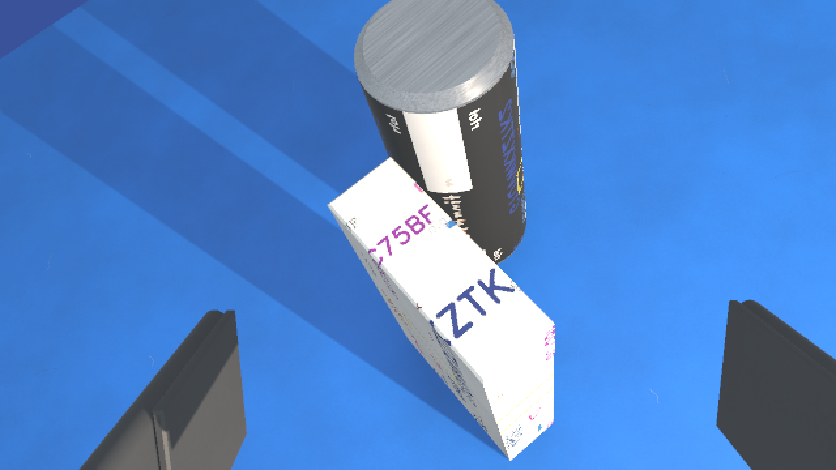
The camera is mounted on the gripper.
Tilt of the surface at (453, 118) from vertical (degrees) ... 0°
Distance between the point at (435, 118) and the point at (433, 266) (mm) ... 53 millimetres
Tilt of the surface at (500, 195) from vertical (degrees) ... 0°
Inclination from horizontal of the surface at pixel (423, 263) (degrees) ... 0°
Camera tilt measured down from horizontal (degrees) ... 62°
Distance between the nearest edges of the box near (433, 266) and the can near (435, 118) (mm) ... 17 millimetres
